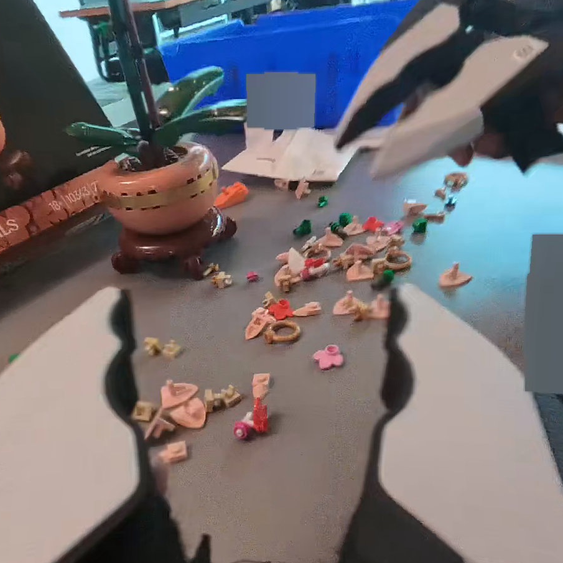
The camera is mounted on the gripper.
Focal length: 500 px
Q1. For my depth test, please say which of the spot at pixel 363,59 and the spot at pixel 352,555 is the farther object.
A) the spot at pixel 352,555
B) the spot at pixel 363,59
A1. B) the spot at pixel 363,59

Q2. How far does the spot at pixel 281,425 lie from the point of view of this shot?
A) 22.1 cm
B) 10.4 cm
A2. A) 22.1 cm

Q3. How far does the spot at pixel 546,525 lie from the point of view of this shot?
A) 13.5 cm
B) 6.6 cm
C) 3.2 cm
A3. B) 6.6 cm

